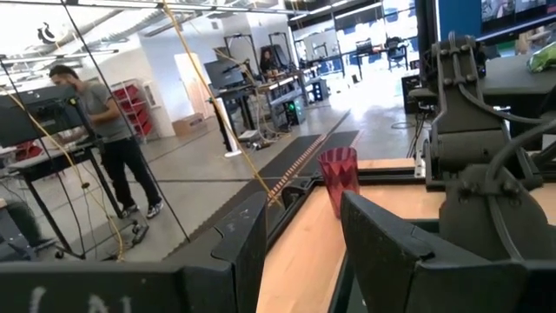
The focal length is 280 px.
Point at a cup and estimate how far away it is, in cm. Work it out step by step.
Position in the image: (339, 159)
Edge pixels: (326, 186), (357, 176)
Size in the image = √((357 − 326)² + (186 − 176)²) = 33 px
True size ≈ 7.4 cm
Depth = focal length × true size ÷ size in the image = 280 × 7.4 ÷ 33 = 62.8 cm
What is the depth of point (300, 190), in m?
0.825
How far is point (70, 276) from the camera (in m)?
0.035
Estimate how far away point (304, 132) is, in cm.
456.5
